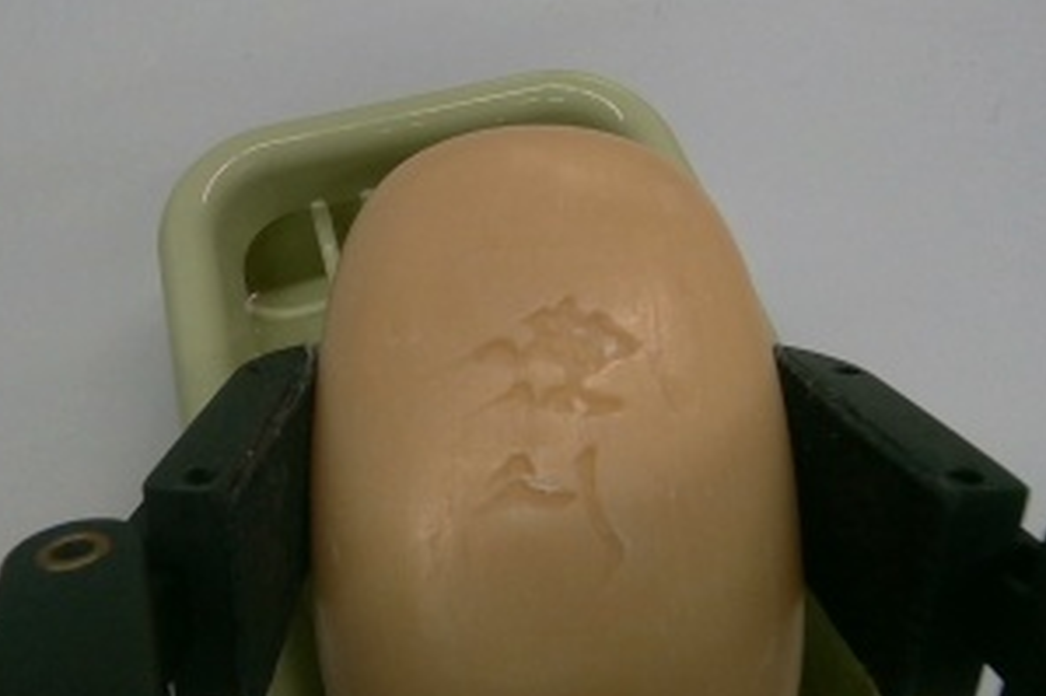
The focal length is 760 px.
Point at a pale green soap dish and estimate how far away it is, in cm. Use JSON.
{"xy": [267, 197], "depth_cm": 12.5}
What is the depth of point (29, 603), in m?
0.059
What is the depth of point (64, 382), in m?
0.140
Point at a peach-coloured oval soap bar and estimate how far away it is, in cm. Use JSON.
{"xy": [554, 529], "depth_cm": 7.3}
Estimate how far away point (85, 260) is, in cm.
15.0
